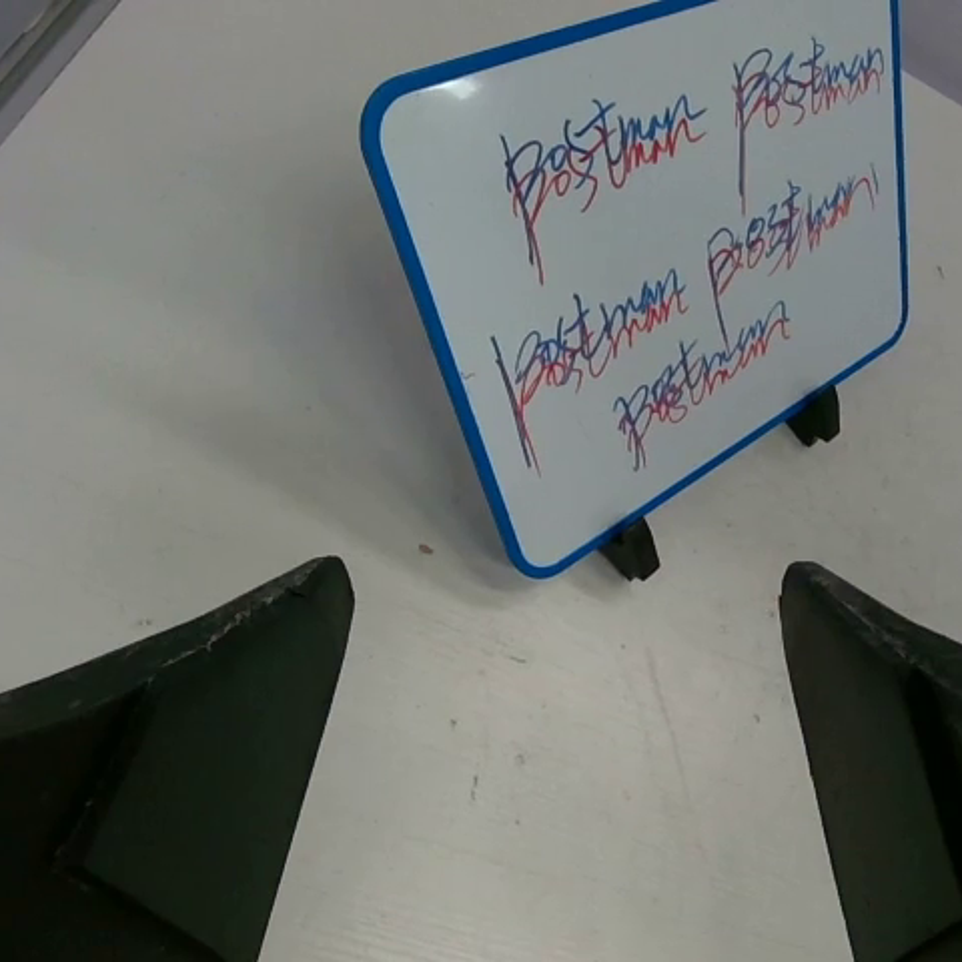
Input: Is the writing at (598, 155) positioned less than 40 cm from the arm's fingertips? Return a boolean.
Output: true
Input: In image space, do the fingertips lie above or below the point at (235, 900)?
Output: above
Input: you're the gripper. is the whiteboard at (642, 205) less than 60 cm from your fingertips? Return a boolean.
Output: true
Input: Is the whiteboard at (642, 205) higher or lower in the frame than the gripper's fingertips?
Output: higher
